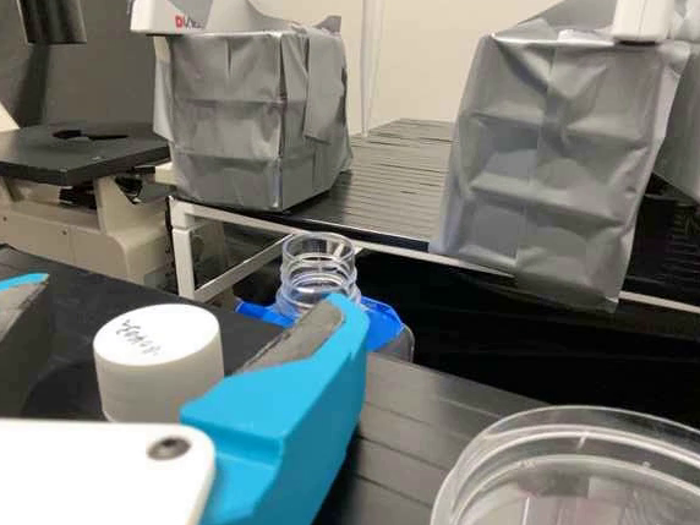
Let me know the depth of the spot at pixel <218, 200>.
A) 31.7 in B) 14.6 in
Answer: B
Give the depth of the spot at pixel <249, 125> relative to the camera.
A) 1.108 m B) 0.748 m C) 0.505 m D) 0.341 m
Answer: D
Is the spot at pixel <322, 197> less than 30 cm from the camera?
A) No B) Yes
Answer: A
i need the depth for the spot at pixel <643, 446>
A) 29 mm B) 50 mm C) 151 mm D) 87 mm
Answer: C
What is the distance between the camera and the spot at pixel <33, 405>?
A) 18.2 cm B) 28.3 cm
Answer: A
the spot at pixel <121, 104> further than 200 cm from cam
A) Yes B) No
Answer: B
